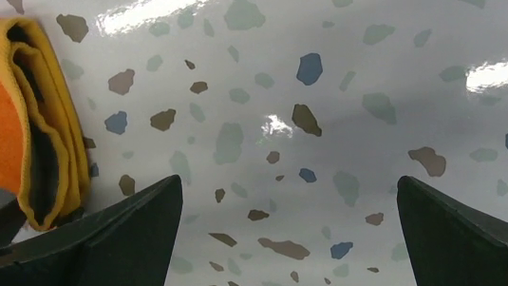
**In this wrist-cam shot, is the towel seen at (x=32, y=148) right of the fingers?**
Nope

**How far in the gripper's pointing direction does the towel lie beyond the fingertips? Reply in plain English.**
Around 4.9 cm to go.

